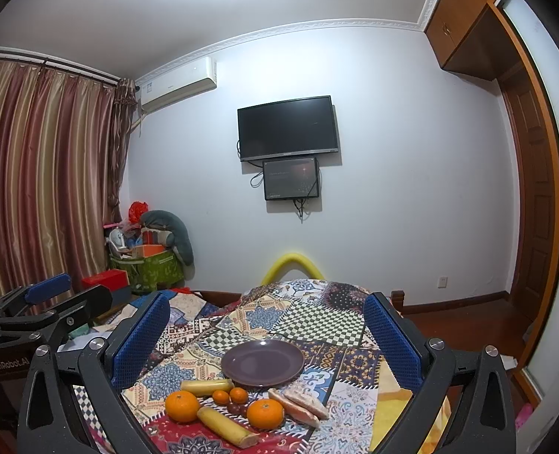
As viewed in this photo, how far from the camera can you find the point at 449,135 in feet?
4.30

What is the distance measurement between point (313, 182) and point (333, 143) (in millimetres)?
307

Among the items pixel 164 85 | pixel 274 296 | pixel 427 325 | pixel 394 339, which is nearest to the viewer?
pixel 394 339

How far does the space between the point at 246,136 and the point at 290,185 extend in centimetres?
49.8

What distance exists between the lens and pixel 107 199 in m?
1.73

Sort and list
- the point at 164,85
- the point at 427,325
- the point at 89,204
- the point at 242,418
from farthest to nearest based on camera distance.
1. the point at 164,85
2. the point at 89,204
3. the point at 427,325
4. the point at 242,418

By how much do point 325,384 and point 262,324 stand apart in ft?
1.09

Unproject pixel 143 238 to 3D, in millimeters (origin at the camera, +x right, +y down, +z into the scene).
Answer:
(-1132, 94, 1685)

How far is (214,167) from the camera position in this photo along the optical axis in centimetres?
177.7

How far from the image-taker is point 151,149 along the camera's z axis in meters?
1.91

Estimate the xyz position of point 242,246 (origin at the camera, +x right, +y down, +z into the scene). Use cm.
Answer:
(-29.2, 15.7, 180.3)

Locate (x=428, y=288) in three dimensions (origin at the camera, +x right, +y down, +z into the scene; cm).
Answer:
(119.6, 47.9, 150.7)

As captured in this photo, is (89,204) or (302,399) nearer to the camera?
(302,399)

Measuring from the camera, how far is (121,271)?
1119 mm

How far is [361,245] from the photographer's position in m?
1.59

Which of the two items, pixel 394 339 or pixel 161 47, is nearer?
pixel 394 339

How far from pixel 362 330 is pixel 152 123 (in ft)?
7.86

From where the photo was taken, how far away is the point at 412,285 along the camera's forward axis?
1.54 metres

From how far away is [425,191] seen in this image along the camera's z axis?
1428 millimetres

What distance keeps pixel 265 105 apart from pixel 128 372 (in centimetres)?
177.4

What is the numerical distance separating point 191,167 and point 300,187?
0.96 metres

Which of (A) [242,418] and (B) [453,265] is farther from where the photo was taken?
(B) [453,265]

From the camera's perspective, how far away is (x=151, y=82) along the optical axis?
169.4cm
